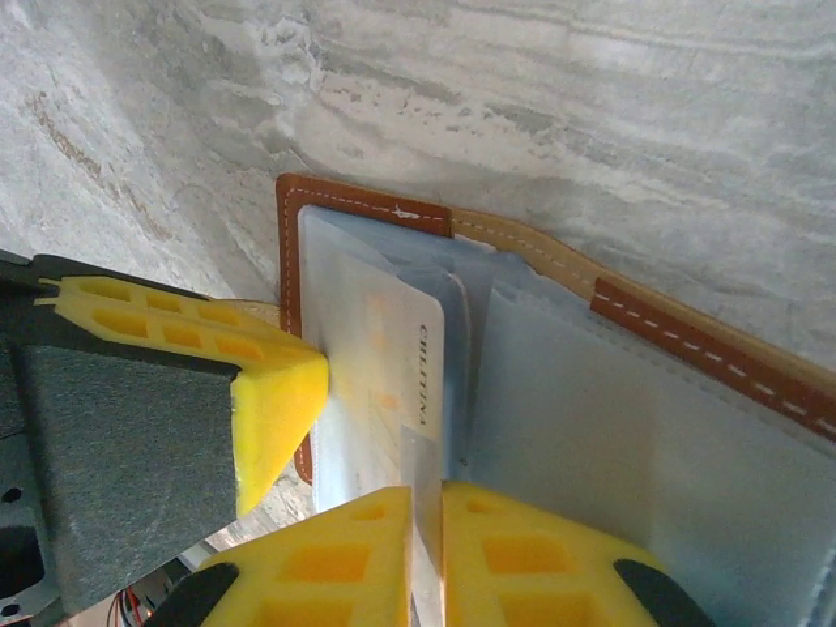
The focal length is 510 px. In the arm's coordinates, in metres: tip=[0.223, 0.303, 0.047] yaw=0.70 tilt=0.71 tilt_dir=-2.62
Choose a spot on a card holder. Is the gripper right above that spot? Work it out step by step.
Card holder: at (679, 342)
Where the gripper would land: (481, 460)
Error right in the image ≈ 0.033 m
Error up in the image ≈ 0.033 m
Image right, in the arm's axes = (cos(yaw), sin(yaw)) = (cos(0.70), sin(0.70)) = (0.765, 0.644)
Image up, in the arm's axes = (-sin(yaw), cos(yaw)) = (-0.644, 0.765)
Move = error right · image right + error up · image up = 0.033 · (0.765, 0.644) + 0.033 · (-0.644, 0.765) = (0.004, 0.046) m
Target = tip + move = (0.223, 0.303) + (0.004, 0.046) = (0.227, 0.349) m
Distance to move = √(0.004² + 0.046²) = 0.046 m
Lined up (within 0.02 m)? 0.046 ≥ 0.02, so no
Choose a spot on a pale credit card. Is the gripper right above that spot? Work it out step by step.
Pale credit card: at (399, 345)
Where the gripper would land: (481, 460)
Error right in the image ≈ -0.014 m
Error up in the image ≈ 0.026 m
Image right, in the arm's axes = (cos(yaw), sin(yaw)) = (cos(0.70), sin(0.70)) = (0.765, 0.644)
Image up, in the arm's axes = (-sin(yaw), cos(yaw)) = (-0.644, 0.765)
Move = error right · image right + error up · image up = -0.014 · (0.765, 0.644) + 0.026 · (-0.644, 0.765) = (-0.027, 0.011) m
Target = tip + move = (0.223, 0.303) + (-0.027, 0.011) = (0.196, 0.314) m
Distance to move = √((-0.027)² + 0.011²) = 0.029 m
Lined up (within 0.02 m)? 0.029 ≥ 0.02, so no
